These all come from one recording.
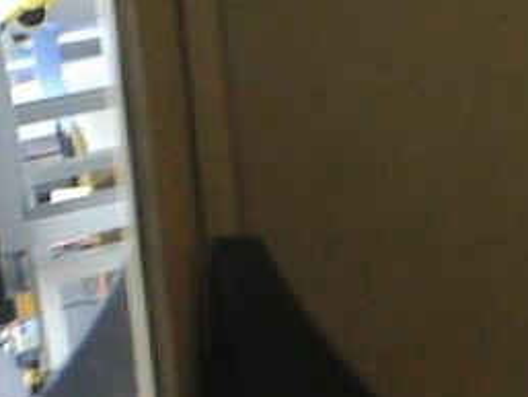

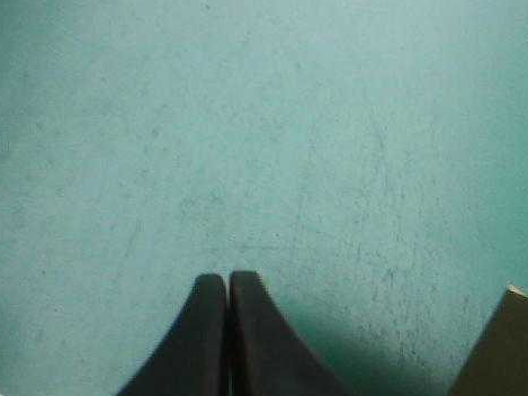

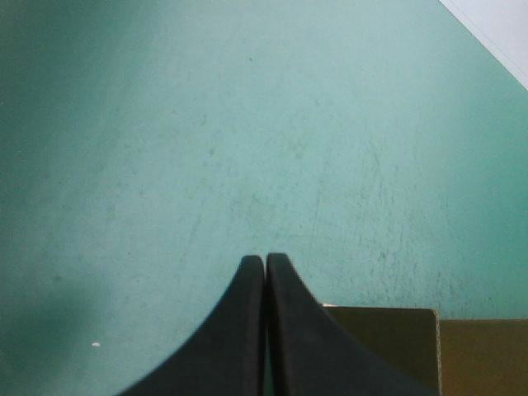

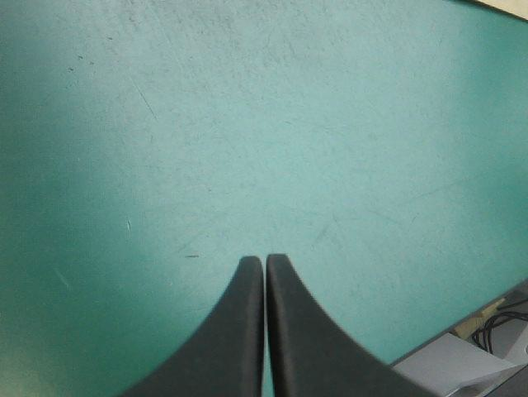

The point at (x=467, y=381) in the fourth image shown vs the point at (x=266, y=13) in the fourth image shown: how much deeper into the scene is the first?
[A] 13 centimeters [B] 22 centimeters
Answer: [A] 13 centimeters
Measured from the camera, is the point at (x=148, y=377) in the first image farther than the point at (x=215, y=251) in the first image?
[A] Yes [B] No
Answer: [B] No
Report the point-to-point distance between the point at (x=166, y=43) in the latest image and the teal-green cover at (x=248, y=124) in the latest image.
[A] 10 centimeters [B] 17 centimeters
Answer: [A] 10 centimeters
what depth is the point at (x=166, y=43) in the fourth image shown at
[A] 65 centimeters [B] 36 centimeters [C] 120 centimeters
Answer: [B] 36 centimeters
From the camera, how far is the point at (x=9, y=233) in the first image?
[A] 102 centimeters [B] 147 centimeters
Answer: [B] 147 centimeters
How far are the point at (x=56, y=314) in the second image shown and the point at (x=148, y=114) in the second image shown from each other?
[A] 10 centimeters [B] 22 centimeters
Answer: [A] 10 centimeters
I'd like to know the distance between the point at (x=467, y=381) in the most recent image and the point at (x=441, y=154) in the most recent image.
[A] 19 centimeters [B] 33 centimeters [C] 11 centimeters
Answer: [B] 33 centimeters
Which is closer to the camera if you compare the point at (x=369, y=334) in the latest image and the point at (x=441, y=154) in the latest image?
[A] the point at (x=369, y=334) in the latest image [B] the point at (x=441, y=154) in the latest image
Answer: [A] the point at (x=369, y=334) in the latest image
